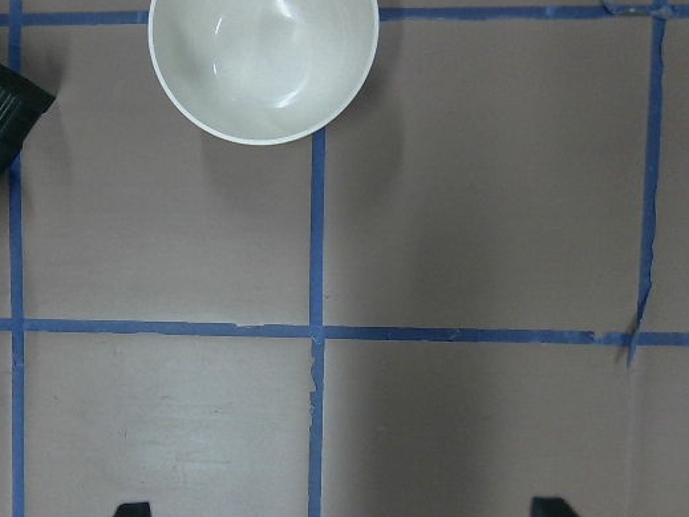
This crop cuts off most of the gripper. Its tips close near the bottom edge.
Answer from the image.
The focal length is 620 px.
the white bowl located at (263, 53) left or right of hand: Left.
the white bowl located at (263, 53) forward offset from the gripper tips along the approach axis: 31.9 centimetres.
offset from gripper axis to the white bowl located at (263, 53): 3.4 centimetres to the left; 19.9 centimetres up.
